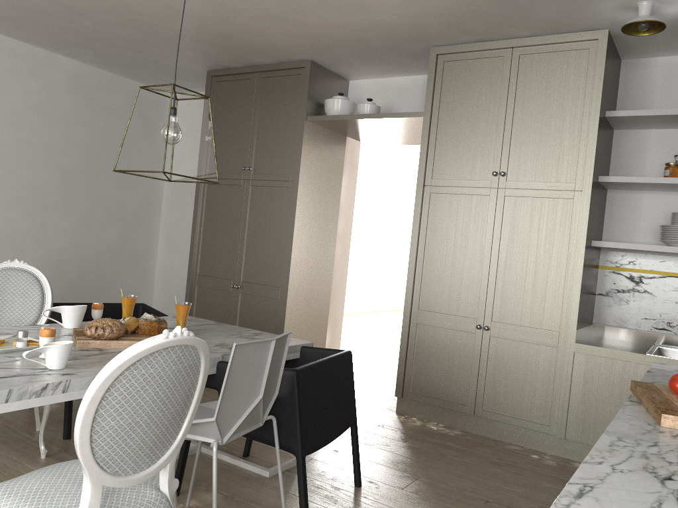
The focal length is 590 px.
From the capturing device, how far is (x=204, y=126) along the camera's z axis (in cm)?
253

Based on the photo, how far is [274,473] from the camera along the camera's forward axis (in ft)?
8.63

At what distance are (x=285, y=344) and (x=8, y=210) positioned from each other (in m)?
3.54

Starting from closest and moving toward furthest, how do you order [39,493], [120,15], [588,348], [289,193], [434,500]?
[39,493]
[434,500]
[588,348]
[120,15]
[289,193]

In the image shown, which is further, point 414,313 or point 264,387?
point 414,313

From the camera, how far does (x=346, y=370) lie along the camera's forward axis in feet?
8.39

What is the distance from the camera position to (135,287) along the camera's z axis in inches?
223

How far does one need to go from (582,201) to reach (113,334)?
2.49 m

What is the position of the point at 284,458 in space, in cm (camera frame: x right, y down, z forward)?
(-26, 99, 285)

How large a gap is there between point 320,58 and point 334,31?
576mm

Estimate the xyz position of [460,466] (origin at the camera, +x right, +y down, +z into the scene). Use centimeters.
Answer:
(61, 108, 297)

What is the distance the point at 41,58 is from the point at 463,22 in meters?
3.38

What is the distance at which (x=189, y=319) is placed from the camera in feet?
10.3

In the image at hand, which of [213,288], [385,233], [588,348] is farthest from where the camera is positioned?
[385,233]

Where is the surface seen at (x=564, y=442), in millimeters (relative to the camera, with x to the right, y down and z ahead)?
(1255, 1049, 3270)

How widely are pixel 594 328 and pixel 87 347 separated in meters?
2.93

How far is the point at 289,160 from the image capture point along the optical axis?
437 centimetres

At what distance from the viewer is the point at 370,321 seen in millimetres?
8433

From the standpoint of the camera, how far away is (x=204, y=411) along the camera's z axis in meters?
2.09

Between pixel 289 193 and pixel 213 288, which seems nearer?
pixel 289 193

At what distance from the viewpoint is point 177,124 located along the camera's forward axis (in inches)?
97.1

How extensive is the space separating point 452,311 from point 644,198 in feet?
4.40
